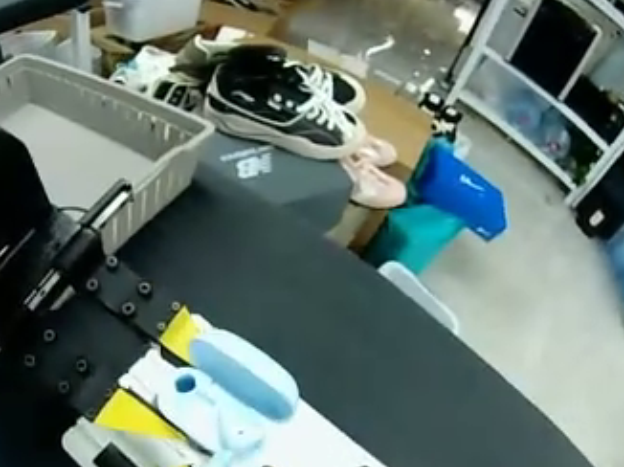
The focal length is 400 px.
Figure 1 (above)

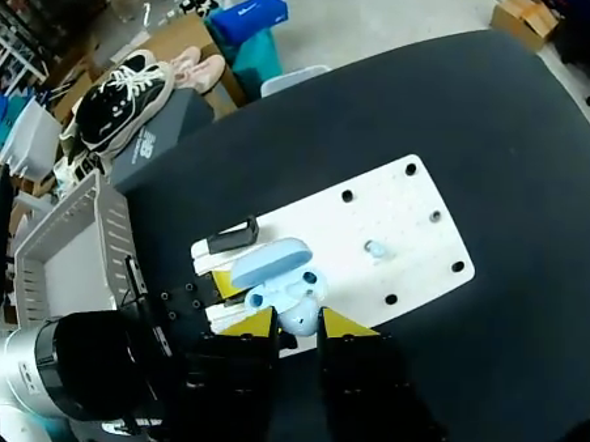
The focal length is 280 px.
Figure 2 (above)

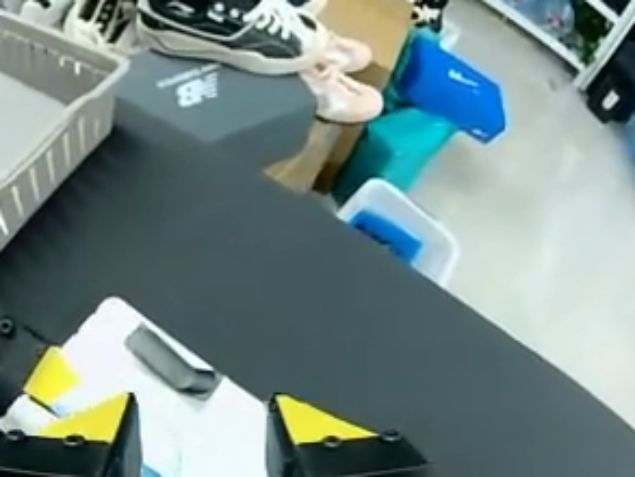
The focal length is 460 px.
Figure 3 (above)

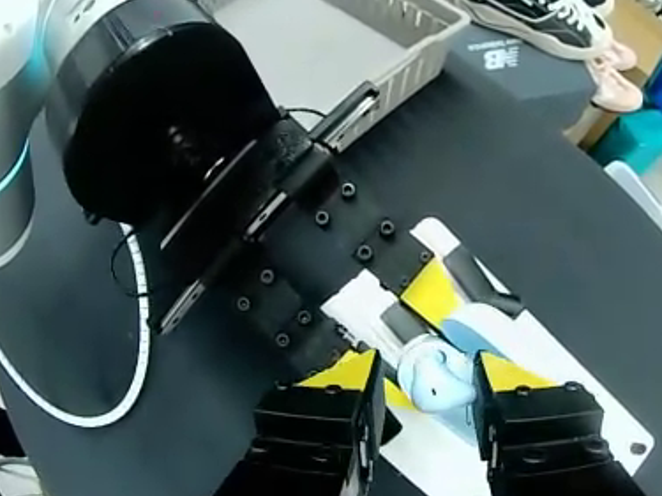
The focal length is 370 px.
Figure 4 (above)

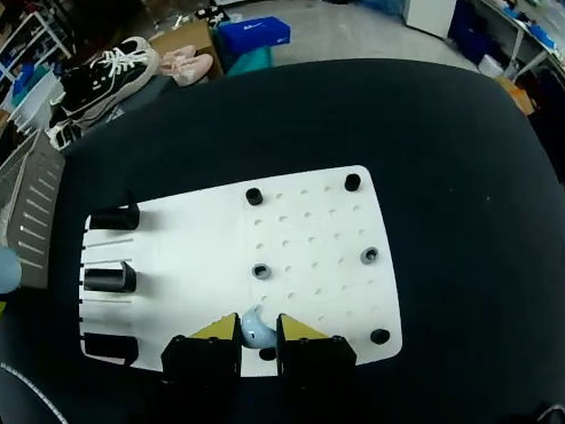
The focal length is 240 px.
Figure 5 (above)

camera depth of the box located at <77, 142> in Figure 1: 444 mm.
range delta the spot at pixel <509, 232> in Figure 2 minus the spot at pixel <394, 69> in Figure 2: -92 mm.
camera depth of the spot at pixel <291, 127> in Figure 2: 356 mm.
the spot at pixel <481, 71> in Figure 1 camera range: 2739 mm.
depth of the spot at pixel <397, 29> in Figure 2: 1320 mm.
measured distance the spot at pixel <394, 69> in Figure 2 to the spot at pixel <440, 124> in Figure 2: 115 mm.
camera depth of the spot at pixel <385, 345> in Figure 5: 147 mm.
